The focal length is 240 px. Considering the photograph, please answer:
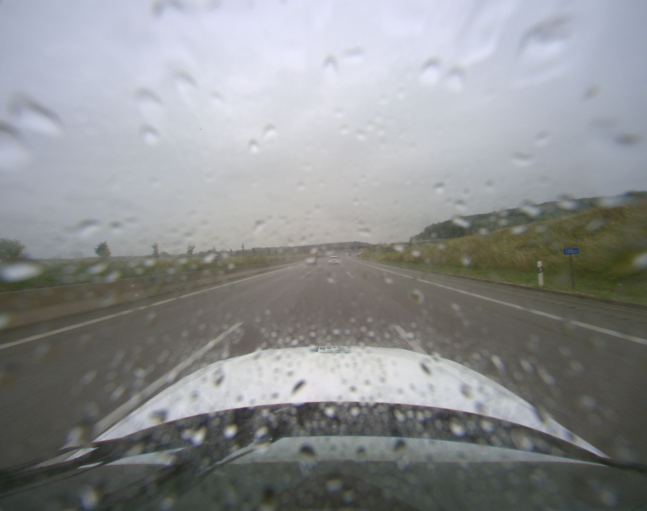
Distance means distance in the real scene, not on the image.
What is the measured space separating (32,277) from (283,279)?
34.6 feet

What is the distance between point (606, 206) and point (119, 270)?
2448 centimetres

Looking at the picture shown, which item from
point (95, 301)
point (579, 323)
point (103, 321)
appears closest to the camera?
point (579, 323)

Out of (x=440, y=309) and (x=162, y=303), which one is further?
(x=162, y=303)

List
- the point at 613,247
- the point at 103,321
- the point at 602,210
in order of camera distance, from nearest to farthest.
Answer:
the point at 103,321, the point at 613,247, the point at 602,210

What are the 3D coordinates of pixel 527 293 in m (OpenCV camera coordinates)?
(8.62, 1.58, 10.07)

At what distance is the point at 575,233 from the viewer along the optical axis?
1384 cm

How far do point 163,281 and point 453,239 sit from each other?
107 ft

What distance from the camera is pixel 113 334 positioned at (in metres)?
4.97

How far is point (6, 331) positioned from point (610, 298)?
15.7 metres

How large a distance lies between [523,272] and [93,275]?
20.9m

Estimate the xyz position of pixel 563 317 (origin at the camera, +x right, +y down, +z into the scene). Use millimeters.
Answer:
(5516, 1414, 5466)

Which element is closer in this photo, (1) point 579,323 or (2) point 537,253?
(1) point 579,323

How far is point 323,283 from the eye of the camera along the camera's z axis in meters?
13.1

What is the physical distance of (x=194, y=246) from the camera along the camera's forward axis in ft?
182

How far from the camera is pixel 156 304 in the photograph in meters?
8.15

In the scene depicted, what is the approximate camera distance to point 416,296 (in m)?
8.54

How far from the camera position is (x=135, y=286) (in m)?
8.96

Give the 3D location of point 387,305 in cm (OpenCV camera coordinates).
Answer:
(191, 146, 718)

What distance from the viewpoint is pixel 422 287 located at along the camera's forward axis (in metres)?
11.0

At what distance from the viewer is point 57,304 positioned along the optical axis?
6.42 meters

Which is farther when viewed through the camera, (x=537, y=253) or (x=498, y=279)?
(x=537, y=253)

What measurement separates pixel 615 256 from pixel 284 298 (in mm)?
14649
